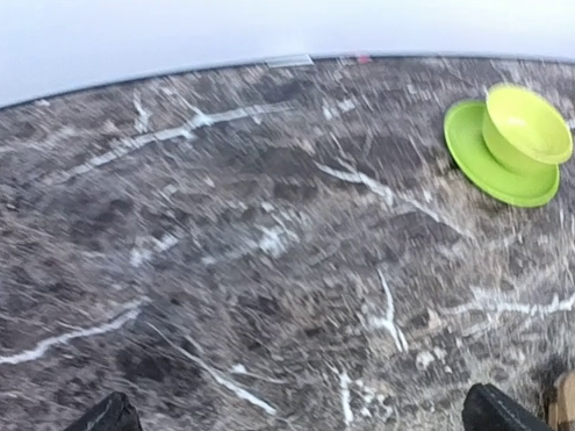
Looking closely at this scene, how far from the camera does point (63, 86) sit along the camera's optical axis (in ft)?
1.44

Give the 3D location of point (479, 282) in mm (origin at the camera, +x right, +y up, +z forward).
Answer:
(172, -62, 328)

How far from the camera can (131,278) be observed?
31.3 cm

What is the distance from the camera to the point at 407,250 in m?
0.34

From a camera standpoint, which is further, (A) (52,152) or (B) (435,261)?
(A) (52,152)

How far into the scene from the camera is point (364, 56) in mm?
498

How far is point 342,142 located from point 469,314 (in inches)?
8.38

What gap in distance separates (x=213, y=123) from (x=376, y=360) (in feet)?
0.93

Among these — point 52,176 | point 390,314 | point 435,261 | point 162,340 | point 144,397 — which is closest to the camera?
point 144,397

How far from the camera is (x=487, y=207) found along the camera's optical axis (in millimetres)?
374

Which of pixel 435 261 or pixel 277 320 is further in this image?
pixel 435 261

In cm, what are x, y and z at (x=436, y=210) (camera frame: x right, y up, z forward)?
(14.4, 0.4, 36.8)

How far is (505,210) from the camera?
37.4 cm

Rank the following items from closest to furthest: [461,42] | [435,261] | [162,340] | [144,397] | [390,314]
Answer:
[144,397] < [162,340] < [390,314] < [435,261] < [461,42]

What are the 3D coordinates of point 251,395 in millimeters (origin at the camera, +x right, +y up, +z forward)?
(-26, -131, 270)

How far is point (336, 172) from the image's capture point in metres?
0.39

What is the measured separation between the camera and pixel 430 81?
479 millimetres

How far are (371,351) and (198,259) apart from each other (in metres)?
0.16

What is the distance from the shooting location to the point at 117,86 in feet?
1.44

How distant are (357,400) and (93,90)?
0.44 meters

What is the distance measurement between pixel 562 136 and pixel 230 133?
0.38m

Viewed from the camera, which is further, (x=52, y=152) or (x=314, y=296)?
(x=52, y=152)

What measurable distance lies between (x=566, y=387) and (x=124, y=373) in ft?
1.14
